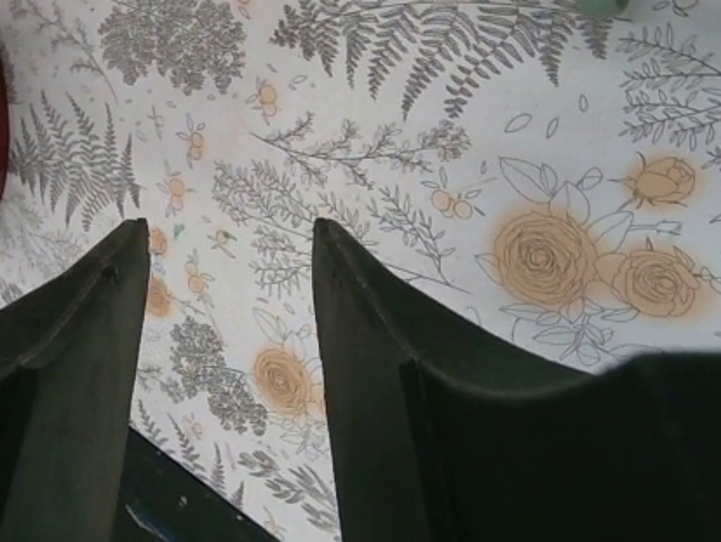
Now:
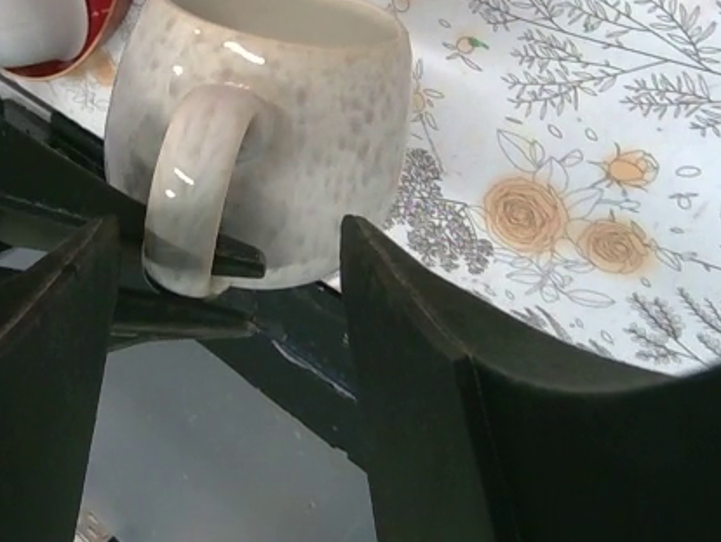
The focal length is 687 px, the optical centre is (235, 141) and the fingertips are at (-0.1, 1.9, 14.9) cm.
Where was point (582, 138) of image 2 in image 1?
[307, 314]
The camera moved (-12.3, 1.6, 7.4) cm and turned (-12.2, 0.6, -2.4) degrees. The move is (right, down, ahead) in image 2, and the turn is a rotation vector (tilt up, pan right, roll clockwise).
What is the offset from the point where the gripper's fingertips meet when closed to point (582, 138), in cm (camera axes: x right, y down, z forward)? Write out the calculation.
Same point in image 1: (307, 314)
Lens distortion: small
Without the rotation = (307, 314) rotated by (12.2, -0.6, 2.4) degrees = (294, 167)
Disparity in x = 294 - 582 = -288 px
Pixels from centre = 294 - 235 = 59 px
Depth = (focal length * move right - pixels from centre * move ahead) / disparity = (687 * (-12.3) - 59 * 7.4) / (-288) = (-8450.1 - 436.6) / (-288) = -8886.7 / (-288) = 30.9 cm
Right of the camera ≈ 15.8 cm
Down from the camera ≈ -0.2 cm
From the fingertips = (right, down, depth) - fingertips = (15.8, -0.2, 30.9) - (-0.1, 1.9, 14.9) = (15.9, -2.1, 16.0) cm
Would the fingertips close on that exact spot? no
